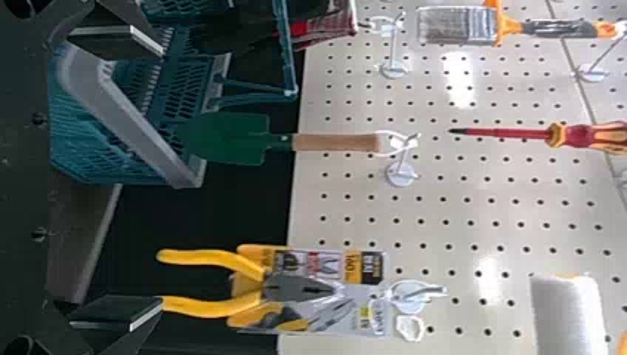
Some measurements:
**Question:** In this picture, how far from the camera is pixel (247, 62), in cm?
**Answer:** About 42.9 centimetres

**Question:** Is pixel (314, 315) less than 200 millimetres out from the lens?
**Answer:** Nope

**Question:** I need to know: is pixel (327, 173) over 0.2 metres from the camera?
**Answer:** Yep

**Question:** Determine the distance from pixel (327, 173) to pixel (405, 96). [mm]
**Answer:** About 169 millimetres

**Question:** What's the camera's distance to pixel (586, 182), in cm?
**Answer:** About 39.7 centimetres

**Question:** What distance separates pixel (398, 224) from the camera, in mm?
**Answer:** About 385 millimetres

